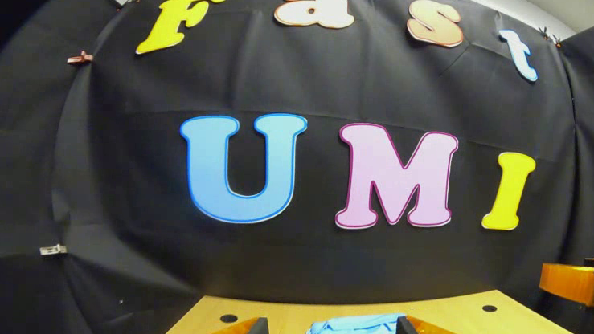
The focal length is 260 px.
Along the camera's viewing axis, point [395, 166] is 64.1 centimetres out.
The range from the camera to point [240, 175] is 66.4 centimetres.
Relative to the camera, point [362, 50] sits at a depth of 66.0 centimetres.
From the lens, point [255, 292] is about 71.0 centimetres away.
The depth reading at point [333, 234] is 66.5 centimetres.
